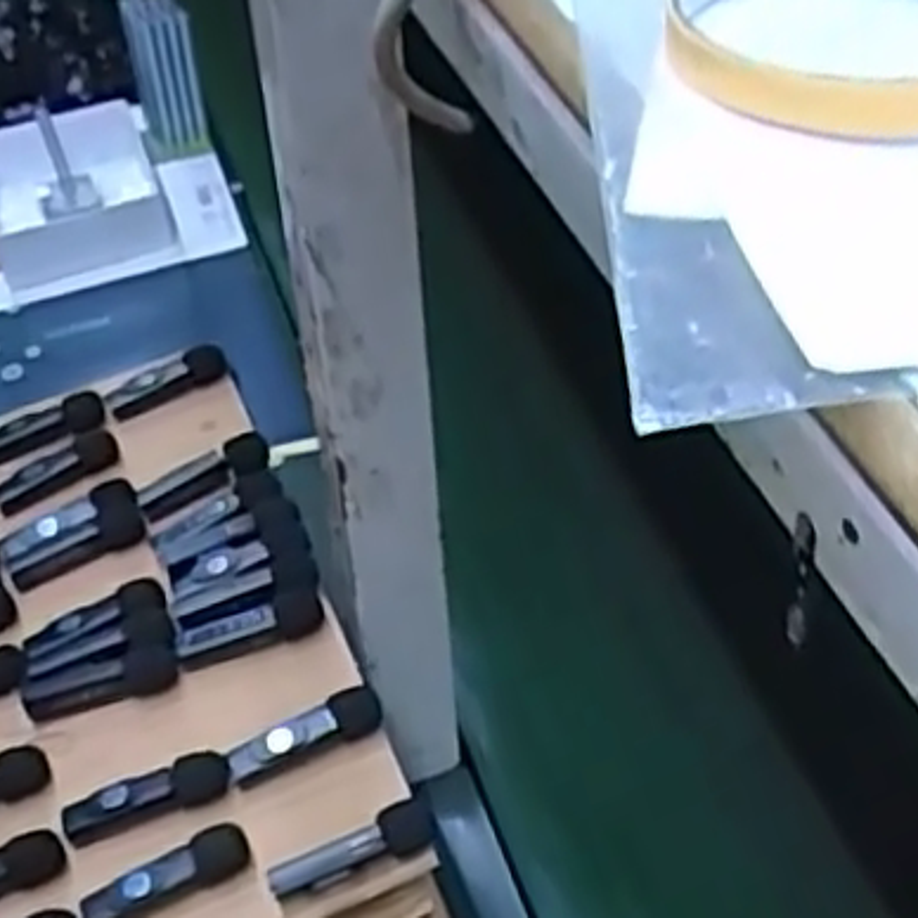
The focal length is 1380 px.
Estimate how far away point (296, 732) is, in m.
0.551
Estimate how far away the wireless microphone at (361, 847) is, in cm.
52.4
